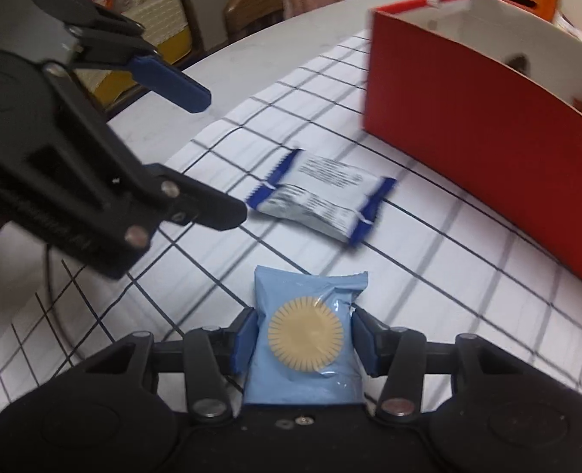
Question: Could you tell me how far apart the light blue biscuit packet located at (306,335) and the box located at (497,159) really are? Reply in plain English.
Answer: The 3D distance between the light blue biscuit packet located at (306,335) and the box located at (497,159) comes to 6.3 inches.

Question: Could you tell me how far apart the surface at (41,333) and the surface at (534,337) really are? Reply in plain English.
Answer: The 3D distance between the surface at (41,333) and the surface at (534,337) comes to 13.4 inches.

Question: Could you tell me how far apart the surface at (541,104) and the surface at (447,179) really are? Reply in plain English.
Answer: The 3D distance between the surface at (541,104) and the surface at (447,179) comes to 4.1 inches.

